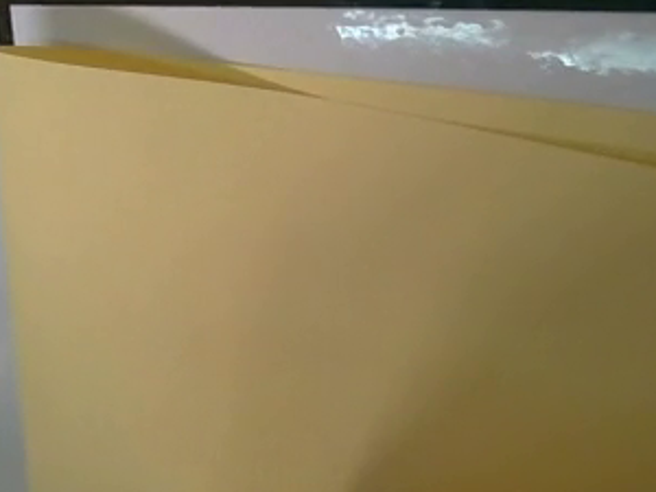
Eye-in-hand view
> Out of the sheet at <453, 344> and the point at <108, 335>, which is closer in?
Should be the sheet at <453, 344>.
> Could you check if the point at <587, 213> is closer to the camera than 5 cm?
nope
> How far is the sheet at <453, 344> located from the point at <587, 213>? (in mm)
Around 18 mm, point to point.
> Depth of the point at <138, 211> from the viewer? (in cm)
The depth is 9.6 cm.
